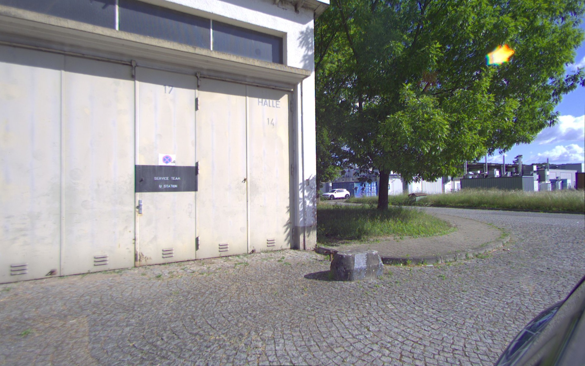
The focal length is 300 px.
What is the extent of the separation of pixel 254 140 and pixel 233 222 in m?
1.75

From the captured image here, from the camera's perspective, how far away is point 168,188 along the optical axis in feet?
18.8

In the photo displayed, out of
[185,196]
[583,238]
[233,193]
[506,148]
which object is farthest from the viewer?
[506,148]

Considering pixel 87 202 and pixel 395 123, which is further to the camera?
pixel 395 123

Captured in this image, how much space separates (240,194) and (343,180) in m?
45.6

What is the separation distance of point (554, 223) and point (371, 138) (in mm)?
10123

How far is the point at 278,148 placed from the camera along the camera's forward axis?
6877mm

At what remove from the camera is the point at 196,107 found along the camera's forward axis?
6024mm

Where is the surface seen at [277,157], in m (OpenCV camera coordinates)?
(-0.25, -0.47, 6.86)

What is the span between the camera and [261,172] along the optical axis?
6651 millimetres

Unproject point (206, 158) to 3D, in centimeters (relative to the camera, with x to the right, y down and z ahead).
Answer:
(-166, -40, 609)

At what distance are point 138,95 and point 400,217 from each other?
30.6 feet

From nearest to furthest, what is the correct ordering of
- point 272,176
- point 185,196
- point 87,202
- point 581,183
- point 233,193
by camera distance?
point 87,202
point 185,196
point 233,193
point 272,176
point 581,183

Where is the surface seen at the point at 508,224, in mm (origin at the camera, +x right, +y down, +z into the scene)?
(9223, 1804, 12715)

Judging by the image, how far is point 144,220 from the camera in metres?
5.52

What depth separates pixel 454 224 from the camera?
11.2 meters

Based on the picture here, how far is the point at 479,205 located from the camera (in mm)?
24524

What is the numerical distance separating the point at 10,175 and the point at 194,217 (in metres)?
2.85

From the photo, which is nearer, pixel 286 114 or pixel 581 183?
pixel 286 114

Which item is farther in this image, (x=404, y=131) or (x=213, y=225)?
(x=404, y=131)

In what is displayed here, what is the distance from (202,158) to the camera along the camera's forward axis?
6.04 metres

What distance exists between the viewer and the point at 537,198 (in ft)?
71.5

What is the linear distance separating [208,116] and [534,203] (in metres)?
24.7
